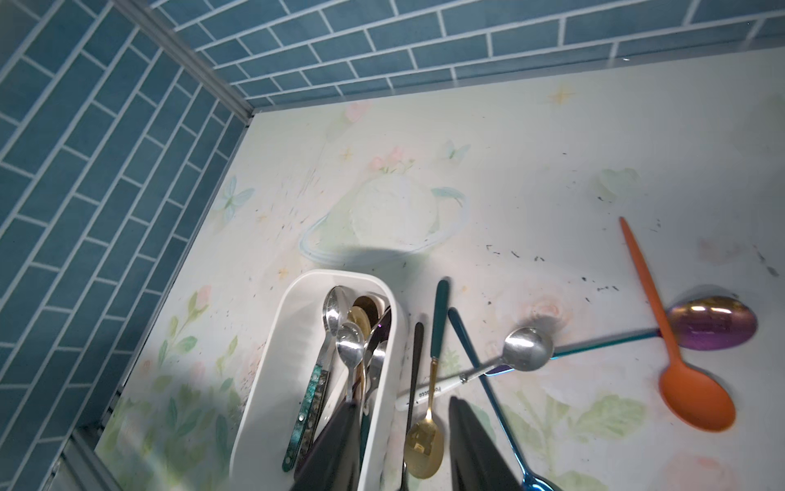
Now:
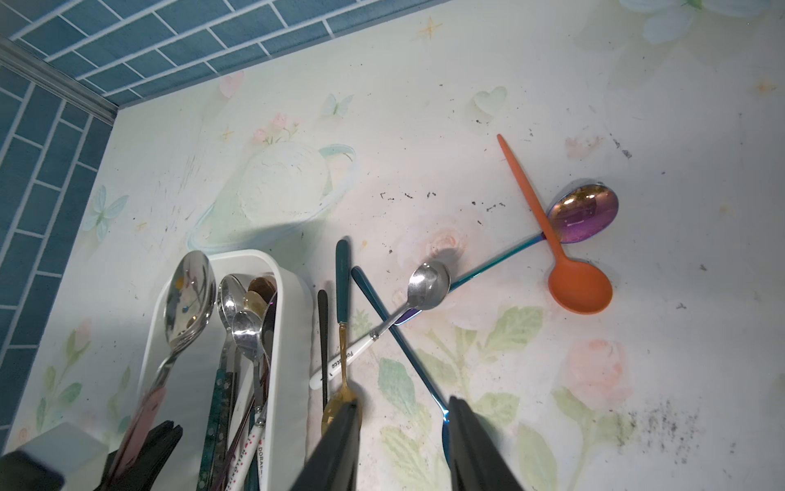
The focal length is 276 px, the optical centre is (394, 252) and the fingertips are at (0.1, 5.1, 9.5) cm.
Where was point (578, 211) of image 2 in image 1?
[708, 322]
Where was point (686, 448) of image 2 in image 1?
out of view
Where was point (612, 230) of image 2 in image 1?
[744, 350]
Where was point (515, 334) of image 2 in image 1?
[612, 422]
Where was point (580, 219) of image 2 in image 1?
[708, 330]
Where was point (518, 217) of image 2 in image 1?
[632, 305]
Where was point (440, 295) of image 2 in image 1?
[540, 363]
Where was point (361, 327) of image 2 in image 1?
[450, 366]
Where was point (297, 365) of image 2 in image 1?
[392, 386]
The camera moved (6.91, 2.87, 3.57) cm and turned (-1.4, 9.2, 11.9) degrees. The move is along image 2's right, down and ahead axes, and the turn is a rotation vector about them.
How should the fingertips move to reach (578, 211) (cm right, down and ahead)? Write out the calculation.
In image 1: (708, 322)
Lens distortion: small
With the camera's turn undone = (708, 322) rotated by (1.4, -9.2, -11.9) degrees = (626, 253)
Shift in x = 626 - 578 = 48 px
Pixels from centre = 626 - 394 = 232 px
Depth = (focal length · move right - pixels from centre · move ahead) / shift = (276 · 6.91 - 232 · 3.57) / 48 = (1907.16 - 828.24) / 48 = 1078.92 / 48 = 22.5 cm
Right of the camera ≈ 15.0 cm
Down from the camera ≈ -3.1 cm
Offset = (right, down, depth) - fingertips = (15.0, -3.1, 22.5) - (0.1, 5.1, 9.5) = (14.9, -8.2, 13.0) cm
Between the fingers? no
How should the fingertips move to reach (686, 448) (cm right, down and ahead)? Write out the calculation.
In image 1: out of view, so can't triangulate
Estimated depth ≈ 18.5 cm
Right of the camera ≈ 19.7 cm
Down from the camera ≈ 12.3 cm
Offset = (right, down, depth) - fingertips = (19.7, 12.3, 18.5) - (0.1, 5.1, 9.5) = (19.6, 7.2, 9.0) cm
Between the fingers? no
